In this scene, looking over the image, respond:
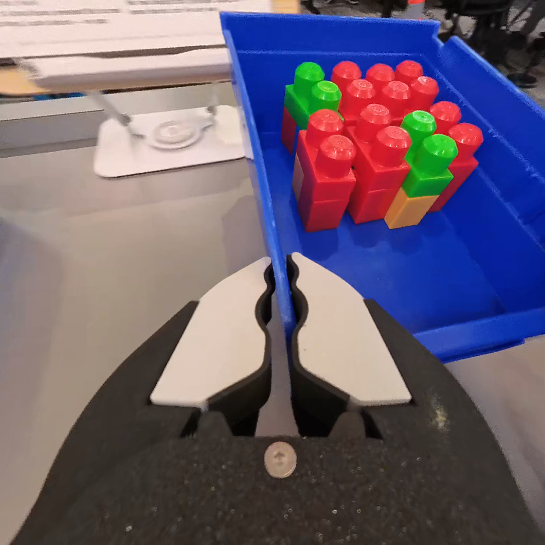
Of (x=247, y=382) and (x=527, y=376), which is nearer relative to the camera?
(x=247, y=382)

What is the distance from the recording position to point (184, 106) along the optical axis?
49.6 cm

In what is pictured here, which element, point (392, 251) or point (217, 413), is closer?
point (217, 413)

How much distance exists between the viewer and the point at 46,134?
1.461 feet

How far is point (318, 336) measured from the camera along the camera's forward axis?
3.11 inches

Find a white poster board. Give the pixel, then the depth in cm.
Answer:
(106, 13), 26.1 cm

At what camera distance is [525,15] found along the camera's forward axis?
2857 mm

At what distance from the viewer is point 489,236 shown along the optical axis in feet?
0.700

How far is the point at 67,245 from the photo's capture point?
12.26 inches

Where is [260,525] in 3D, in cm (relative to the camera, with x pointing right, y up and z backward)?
(-0.2, -4.0, -4.1)

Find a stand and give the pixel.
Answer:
[171,135]

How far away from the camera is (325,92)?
0.216m

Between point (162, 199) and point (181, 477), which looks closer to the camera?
point (181, 477)

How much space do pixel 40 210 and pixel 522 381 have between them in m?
0.546

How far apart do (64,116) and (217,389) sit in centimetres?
61.2

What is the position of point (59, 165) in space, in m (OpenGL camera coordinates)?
(-0.304, 0.152, -0.397)

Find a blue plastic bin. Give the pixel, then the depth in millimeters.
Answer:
[395, 285], 214 millimeters

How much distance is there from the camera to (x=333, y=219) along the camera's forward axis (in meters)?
0.227

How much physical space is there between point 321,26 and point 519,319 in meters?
0.280

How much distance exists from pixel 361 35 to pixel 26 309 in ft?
1.354
